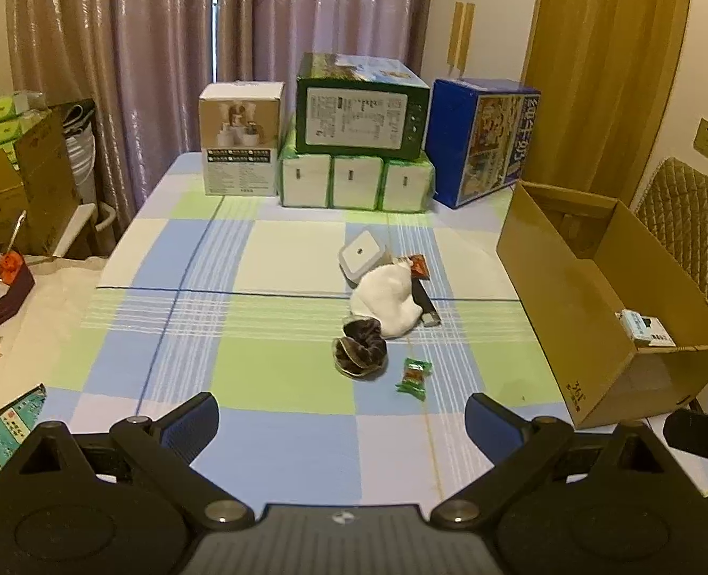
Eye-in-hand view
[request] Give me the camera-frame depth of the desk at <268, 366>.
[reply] roughly 16.2 inches
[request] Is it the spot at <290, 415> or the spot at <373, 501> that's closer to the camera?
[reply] the spot at <373, 501>
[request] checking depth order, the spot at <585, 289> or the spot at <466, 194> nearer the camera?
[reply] the spot at <585, 289>
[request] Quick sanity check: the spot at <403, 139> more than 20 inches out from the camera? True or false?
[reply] true
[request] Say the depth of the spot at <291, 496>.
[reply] roughly 12.0 inches
